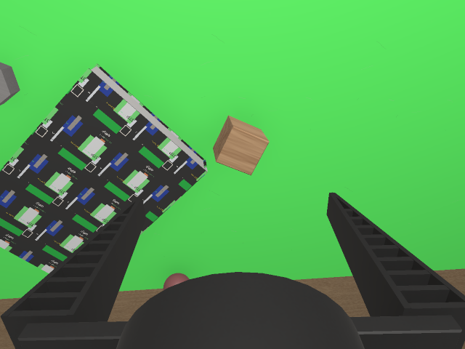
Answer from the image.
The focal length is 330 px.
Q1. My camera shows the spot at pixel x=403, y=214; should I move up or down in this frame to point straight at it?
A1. down

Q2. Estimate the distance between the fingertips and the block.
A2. 16.2 cm

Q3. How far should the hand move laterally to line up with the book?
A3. 14.6 cm left

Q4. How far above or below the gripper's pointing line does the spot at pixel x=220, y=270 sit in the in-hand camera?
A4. 22.6 cm down

